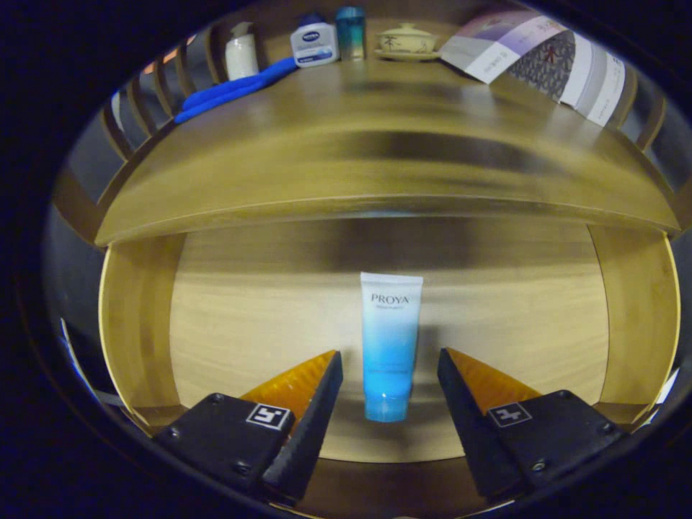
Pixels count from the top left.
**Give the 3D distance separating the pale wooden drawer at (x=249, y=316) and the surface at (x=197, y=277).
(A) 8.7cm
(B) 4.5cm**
(A) 8.7cm

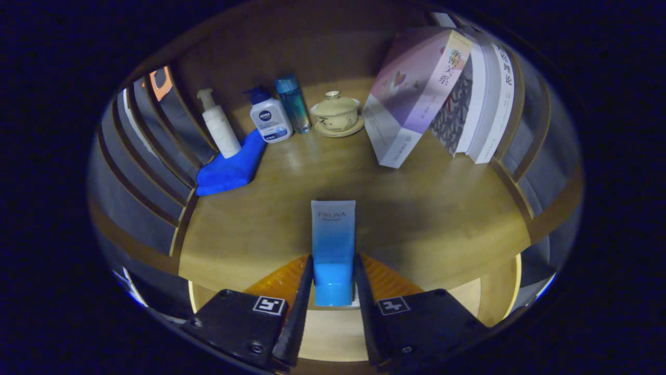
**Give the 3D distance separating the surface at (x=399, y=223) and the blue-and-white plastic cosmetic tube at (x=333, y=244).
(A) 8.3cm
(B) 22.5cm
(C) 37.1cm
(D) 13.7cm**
(A) 8.3cm

